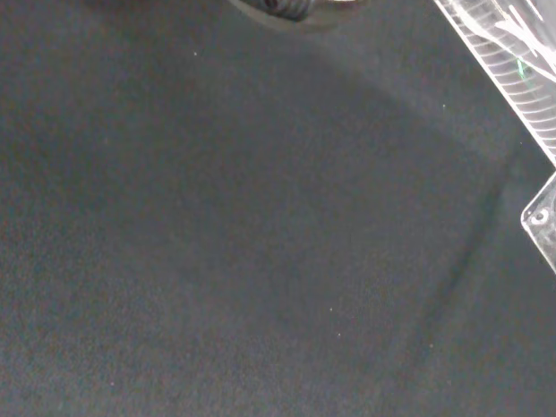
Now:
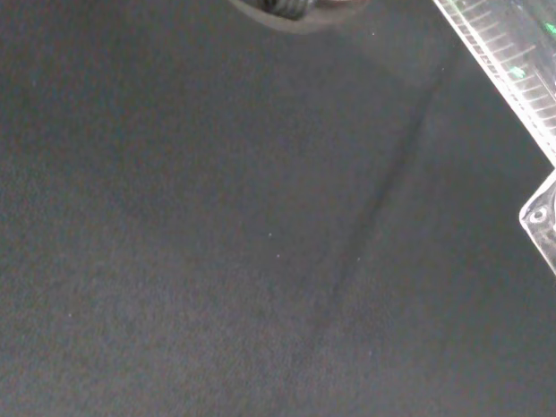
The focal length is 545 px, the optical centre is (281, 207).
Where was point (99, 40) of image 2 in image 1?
[171, 105]
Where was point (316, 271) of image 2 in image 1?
[382, 356]
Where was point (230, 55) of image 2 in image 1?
[296, 122]
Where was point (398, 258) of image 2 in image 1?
[478, 348]
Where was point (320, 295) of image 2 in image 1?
[387, 385]
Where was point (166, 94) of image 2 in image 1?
[231, 157]
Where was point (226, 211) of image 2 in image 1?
[285, 280]
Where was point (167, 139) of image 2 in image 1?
[229, 201]
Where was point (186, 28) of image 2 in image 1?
[254, 95]
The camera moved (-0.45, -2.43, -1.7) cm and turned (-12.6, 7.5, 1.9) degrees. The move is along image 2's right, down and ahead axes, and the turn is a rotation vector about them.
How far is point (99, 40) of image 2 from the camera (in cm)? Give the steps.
Same point in image 1: (171, 105)
Lens distortion: small
With the camera's turn undone = (171, 105) rotated by (12.6, -7.5, -1.9) degrees = (77, -28)
Disparity in y = -28 − 40 = -68 px
Pixels from centre = -28 − 207 = -235 px
Depth = (focal length × move down − pixels from centre × move ahead) ÷ disparity = (545 × (-2.43) − (-235) × (-1.7)) ÷ (-68) = (-1324.35 − 399.5) ÷ (-68) = -1723.85 ÷ (-68) = 25.4 cm
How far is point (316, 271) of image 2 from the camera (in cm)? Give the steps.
Same point in image 1: (382, 356)
Lens distortion: small
With the camera's turn undone = (382, 356) rotated by (12.6, -7.5, -1.9) degrees = (310, 229)
Disparity in y = 229 − 271 = -42 px
Pixels from centre = 229 − 207 = 22 px
Depth = (focal length × move down − pixels from centre × move ahead) ÷ disparity = (545 × (-2.43) − 22 × (-1.7)) ÷ (-42) = (-1324.35 − (-37.4)) ÷ (-42) = -1286.95 ÷ (-42) = 30.6 cm
